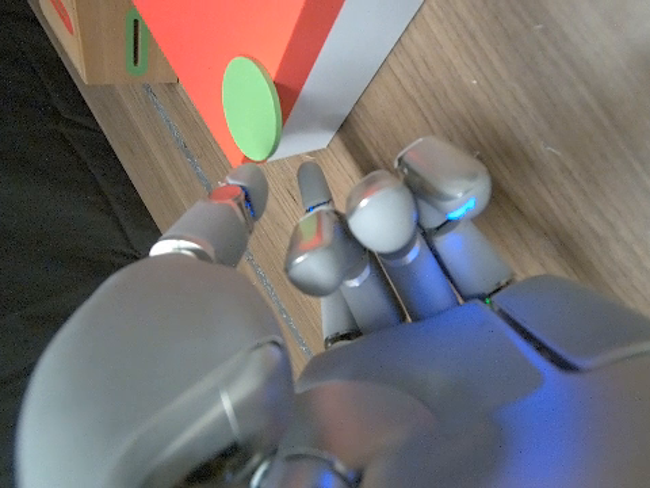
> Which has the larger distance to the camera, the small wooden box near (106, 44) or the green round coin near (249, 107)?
the small wooden box
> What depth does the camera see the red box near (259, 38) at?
144 mm
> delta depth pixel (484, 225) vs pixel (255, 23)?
30 mm
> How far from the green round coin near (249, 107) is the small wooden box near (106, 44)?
243 mm
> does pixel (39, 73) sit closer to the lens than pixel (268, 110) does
no
